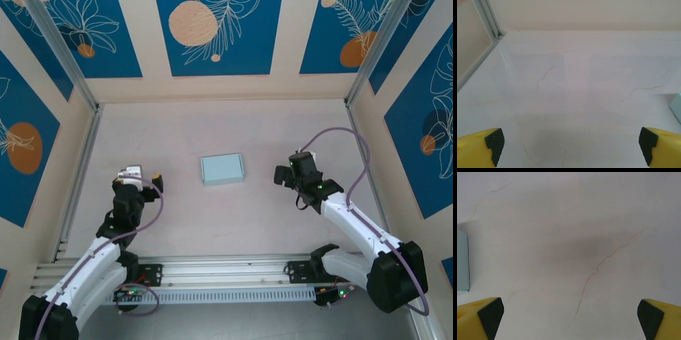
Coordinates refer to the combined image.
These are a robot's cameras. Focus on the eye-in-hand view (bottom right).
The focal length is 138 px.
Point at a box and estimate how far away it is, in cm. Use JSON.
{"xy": [461, 261], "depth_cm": 22.1}
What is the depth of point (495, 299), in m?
0.087
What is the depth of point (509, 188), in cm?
27.4
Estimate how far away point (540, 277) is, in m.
0.219
